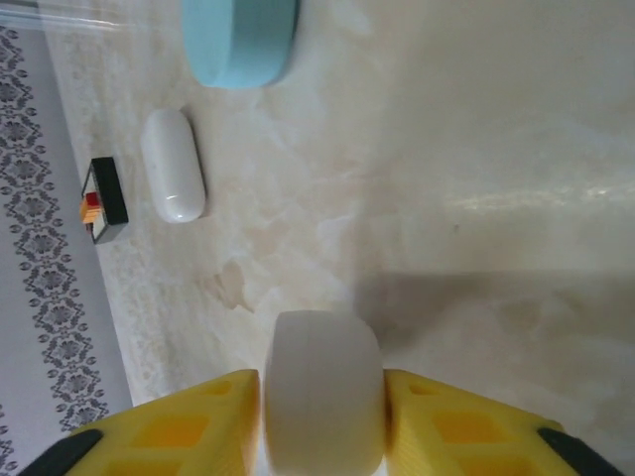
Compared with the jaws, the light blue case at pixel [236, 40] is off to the left.
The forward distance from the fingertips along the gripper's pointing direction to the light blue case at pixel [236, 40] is 2 in.
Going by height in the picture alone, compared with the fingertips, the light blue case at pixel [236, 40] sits higher.
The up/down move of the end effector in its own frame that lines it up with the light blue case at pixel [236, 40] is 3 in up.
